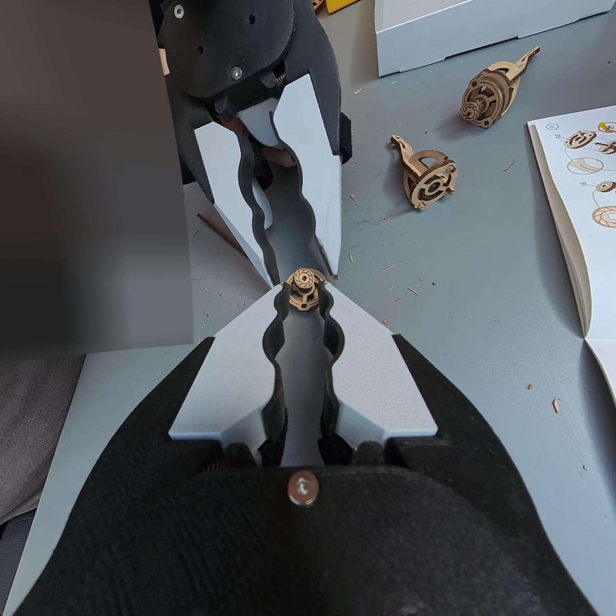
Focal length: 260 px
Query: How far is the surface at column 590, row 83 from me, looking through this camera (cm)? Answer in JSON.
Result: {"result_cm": 17.4}
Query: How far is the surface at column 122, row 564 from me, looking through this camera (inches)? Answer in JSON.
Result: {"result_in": 1.6}
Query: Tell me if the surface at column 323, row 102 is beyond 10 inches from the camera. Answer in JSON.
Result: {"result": false}
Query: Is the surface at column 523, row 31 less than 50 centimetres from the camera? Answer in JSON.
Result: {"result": true}
